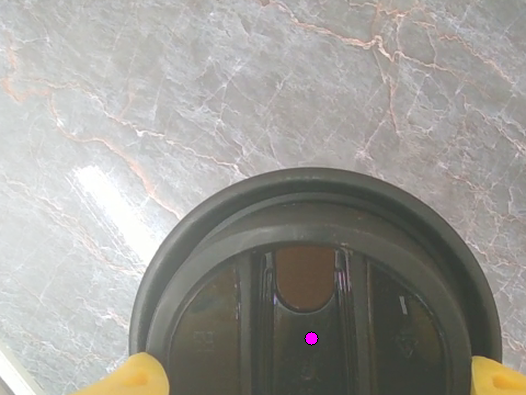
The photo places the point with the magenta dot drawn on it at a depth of 0.10 m.
